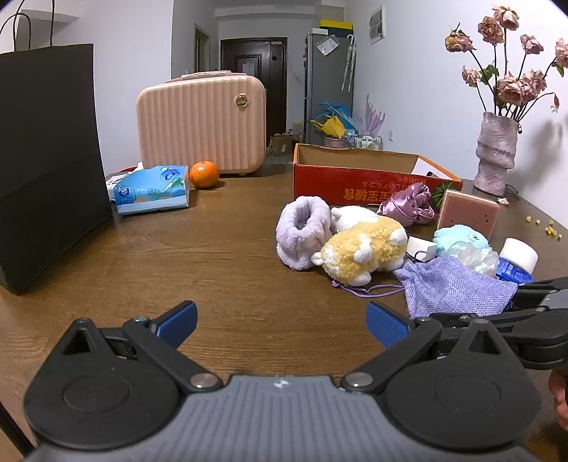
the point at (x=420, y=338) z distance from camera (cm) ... 7.8
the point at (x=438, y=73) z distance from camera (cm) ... 107.3
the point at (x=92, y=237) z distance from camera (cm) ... 35.5
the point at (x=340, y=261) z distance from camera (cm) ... 25.3
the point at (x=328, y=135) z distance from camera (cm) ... 269.5
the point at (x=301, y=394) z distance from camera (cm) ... 5.5
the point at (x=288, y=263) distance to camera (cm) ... 29.6
